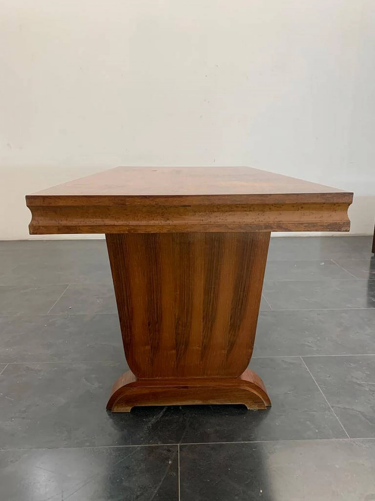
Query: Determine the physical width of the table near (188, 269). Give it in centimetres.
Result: Roughly 86.1 centimetres.
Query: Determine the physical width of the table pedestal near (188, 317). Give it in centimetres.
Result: Roughly 48.0 centimetres.
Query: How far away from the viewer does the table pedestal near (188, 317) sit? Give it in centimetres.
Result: I'd estimate 153.0 centimetres.
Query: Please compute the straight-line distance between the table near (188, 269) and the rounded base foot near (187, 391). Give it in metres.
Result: Roughly 0.393 metres.
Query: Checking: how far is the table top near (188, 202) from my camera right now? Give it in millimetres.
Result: Maybe 1239 millimetres.
